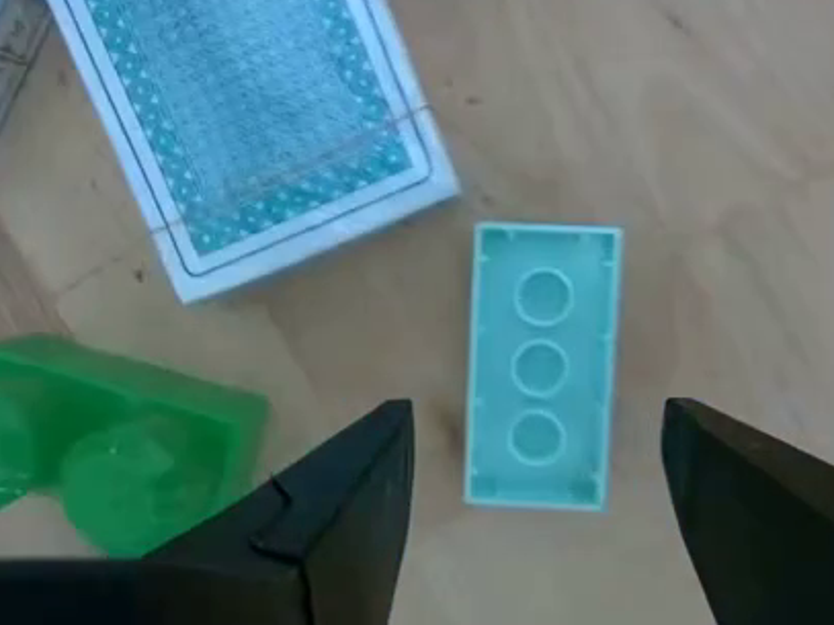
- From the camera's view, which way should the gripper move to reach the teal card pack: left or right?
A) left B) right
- A) left
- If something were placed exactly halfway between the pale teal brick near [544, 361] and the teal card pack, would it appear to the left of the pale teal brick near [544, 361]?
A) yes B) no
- A) yes
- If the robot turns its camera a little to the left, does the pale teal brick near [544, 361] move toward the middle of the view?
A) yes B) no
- B) no
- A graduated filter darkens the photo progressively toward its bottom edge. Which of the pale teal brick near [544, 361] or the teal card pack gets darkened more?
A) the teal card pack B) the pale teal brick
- B) the pale teal brick
